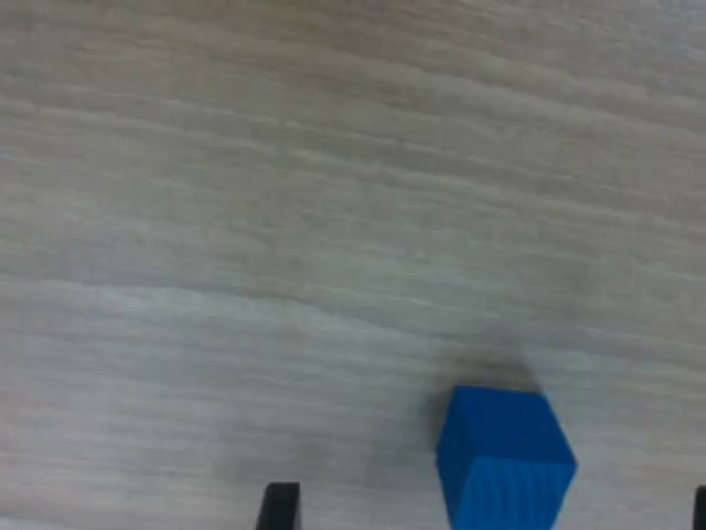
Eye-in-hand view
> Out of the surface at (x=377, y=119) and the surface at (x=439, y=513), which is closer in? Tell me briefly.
Closer: the surface at (x=377, y=119)
